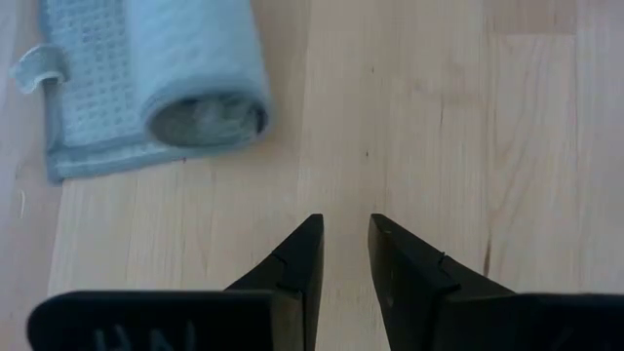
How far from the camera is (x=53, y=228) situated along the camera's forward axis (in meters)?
0.179

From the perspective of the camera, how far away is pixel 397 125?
0.168 m

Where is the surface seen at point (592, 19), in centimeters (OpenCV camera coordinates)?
(14.7, -8.4, 16.6)

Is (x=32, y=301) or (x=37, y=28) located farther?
(x=37, y=28)

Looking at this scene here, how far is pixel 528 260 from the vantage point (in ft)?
0.506

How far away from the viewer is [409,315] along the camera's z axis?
0.233 feet

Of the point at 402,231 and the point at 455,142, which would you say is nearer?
the point at 402,231

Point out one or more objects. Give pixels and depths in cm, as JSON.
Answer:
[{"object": "towel", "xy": [160, 83], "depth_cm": 13.2}]

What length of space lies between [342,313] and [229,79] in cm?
12.4

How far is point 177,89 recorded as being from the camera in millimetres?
132

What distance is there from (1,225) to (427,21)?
270mm

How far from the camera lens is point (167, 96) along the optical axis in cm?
13.3

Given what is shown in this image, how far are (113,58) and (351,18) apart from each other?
143mm

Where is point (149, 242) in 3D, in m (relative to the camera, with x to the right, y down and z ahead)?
(-0.091, 0.035, 0.173)

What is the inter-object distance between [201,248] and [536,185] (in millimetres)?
177

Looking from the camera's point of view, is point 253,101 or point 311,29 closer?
point 253,101

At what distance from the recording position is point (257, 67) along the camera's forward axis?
145mm

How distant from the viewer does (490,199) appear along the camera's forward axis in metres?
0.159
